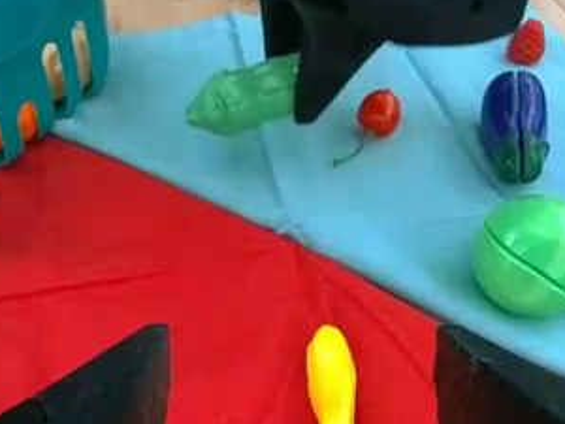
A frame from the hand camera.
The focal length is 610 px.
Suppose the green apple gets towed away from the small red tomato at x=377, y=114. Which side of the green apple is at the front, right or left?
Right
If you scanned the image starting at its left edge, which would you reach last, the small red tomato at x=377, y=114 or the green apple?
The green apple
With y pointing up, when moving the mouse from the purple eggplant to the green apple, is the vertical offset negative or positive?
Negative
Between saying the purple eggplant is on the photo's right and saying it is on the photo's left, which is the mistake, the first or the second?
The second
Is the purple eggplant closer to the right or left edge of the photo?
Right
